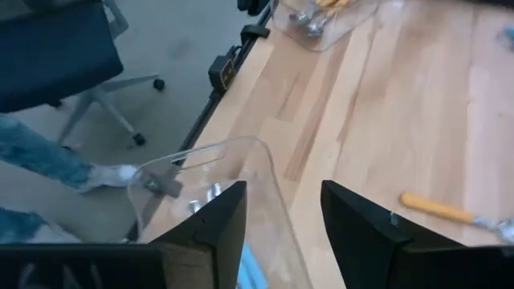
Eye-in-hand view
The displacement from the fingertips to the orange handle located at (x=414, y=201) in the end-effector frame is 21.8 centimetres to the right, 15.3 centimetres down and 22.9 centimetres forward.
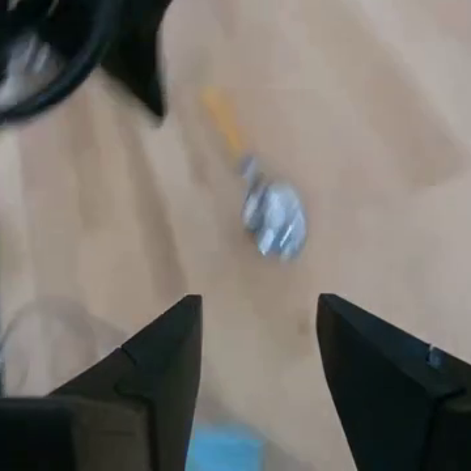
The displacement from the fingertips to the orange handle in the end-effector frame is 1.2 centimetres to the left, 3.5 centimetres up and 32.7 centimetres forward.
